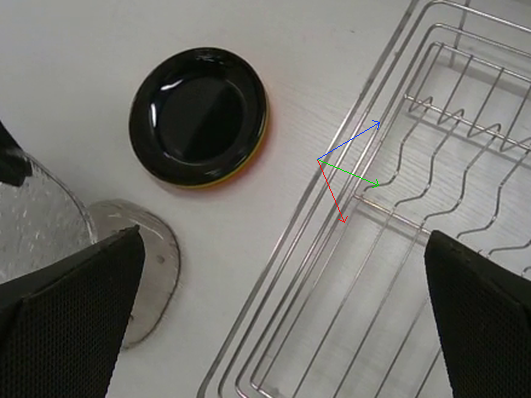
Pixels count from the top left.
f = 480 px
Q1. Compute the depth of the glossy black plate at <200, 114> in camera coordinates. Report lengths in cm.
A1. 50.5 centimeters

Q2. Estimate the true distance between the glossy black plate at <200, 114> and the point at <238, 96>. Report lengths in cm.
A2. 4.6 centimeters

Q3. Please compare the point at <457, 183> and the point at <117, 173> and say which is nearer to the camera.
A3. the point at <457, 183>

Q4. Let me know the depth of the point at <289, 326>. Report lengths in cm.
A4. 44.9 centimeters

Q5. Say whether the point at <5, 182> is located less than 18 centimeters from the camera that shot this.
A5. nope

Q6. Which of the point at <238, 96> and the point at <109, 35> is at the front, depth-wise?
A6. the point at <238, 96>

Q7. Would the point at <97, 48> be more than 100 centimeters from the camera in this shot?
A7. nope

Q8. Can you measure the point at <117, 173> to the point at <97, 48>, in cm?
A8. 16.4 centimeters

